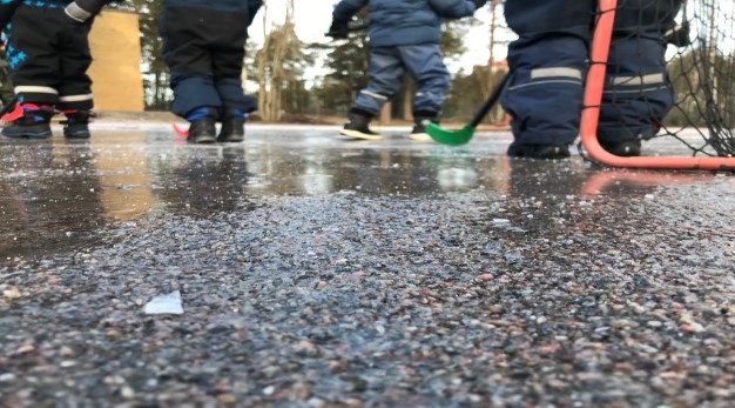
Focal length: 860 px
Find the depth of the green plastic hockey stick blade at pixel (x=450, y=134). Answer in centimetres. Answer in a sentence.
The green plastic hockey stick blade at pixel (x=450, y=134) lies at roughly 294.7 cm from the camera.
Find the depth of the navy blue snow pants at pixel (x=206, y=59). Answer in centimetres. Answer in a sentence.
The navy blue snow pants at pixel (x=206, y=59) lies at roughly 260.7 cm from the camera.
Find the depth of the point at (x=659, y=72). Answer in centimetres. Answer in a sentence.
The point at (x=659, y=72) lies at roughly 213.0 cm from the camera.
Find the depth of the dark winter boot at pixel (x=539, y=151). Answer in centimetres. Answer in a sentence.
The dark winter boot at pixel (x=539, y=151) lies at roughly 223.9 cm from the camera.
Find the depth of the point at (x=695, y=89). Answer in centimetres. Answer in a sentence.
The point at (x=695, y=89) lies at roughly 209.9 cm from the camera.
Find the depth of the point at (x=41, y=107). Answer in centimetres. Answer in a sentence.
The point at (x=41, y=107) lies at roughly 273.7 cm from the camera.
